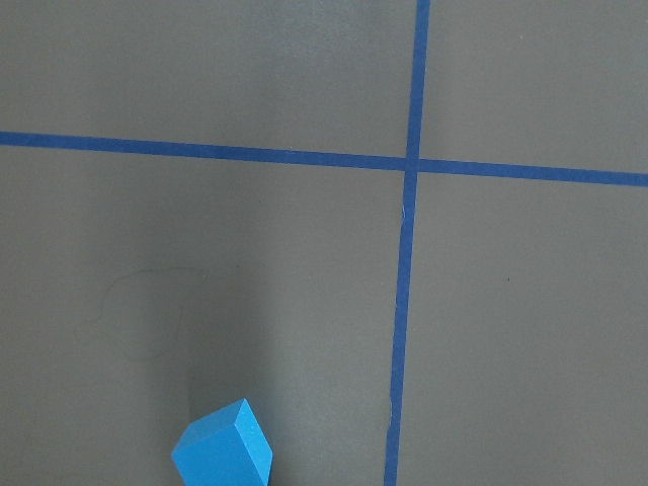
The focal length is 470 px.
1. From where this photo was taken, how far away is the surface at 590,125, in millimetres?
366 millimetres
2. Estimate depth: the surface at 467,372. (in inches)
14.6 inches
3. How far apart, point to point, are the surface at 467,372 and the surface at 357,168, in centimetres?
18.3 centimetres
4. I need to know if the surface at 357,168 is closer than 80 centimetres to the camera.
yes
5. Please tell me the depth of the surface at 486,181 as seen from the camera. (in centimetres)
36.5 centimetres
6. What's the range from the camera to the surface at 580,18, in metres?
0.362 metres
